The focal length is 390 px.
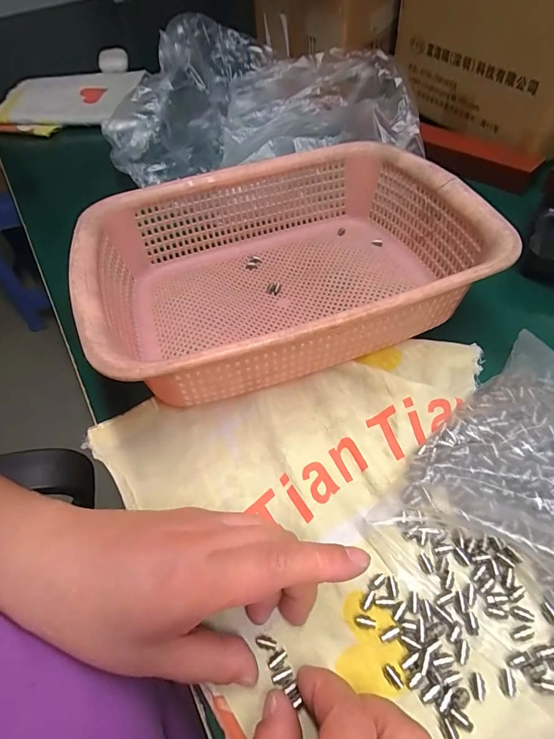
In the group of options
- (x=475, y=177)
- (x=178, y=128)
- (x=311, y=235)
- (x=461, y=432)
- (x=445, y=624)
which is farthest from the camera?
(x=178, y=128)

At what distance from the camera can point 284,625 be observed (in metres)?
0.20

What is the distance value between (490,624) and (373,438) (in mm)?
115

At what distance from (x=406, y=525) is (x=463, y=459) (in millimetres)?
56

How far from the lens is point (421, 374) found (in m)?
0.29

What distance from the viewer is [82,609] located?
6.26 inches

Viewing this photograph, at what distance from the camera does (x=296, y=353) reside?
24.9cm

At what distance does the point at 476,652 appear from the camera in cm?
19.1

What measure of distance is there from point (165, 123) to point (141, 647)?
1.680 feet

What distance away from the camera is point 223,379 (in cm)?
24.4

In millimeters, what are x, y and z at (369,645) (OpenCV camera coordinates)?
(47, 139, 196)

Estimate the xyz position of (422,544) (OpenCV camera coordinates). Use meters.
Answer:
(0.083, 0.100, 0.221)

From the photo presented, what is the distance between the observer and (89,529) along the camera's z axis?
0.18 meters

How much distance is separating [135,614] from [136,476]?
11.2 centimetres

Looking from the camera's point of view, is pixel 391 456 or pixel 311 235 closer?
pixel 391 456

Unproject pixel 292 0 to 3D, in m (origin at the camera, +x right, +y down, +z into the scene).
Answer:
(0.021, -0.508, 0.535)

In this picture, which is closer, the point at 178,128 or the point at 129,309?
the point at 129,309

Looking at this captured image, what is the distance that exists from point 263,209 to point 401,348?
0.20 m

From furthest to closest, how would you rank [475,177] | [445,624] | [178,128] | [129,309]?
[178,128]
[475,177]
[129,309]
[445,624]

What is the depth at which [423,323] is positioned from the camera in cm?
28.3

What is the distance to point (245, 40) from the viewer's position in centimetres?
53.0

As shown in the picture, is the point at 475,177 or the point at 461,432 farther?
the point at 475,177

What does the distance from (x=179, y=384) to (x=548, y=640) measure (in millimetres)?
236
